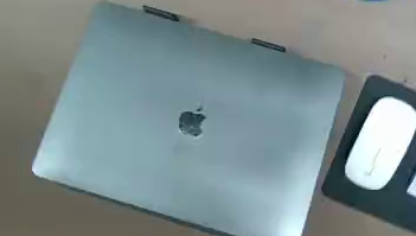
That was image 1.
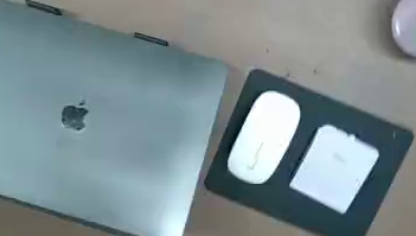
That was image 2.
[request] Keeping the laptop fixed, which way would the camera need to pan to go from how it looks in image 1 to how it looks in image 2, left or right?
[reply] Right.
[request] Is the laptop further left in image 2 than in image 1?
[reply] Yes.
